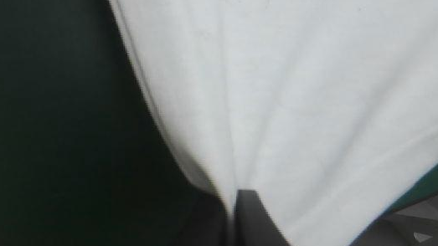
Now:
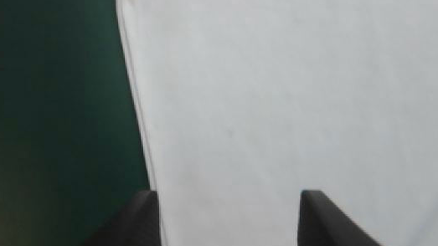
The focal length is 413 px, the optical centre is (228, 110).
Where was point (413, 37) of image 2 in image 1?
out of view
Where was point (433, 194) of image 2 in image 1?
out of view
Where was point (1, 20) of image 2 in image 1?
out of view
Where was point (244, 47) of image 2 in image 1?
out of view
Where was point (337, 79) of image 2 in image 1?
out of view
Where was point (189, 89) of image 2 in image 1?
out of view
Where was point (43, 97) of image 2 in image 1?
out of view
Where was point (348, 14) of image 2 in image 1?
out of view
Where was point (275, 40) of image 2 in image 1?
out of view
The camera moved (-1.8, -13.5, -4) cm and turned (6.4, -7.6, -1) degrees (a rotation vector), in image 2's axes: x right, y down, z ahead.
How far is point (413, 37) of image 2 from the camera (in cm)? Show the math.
Match in image 1: out of view, so can't triangulate
Depth by eye ≈ 27.4 cm
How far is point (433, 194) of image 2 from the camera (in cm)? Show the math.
Match in image 1: out of view, so can't triangulate
Depth by eye ≈ 26.6 cm
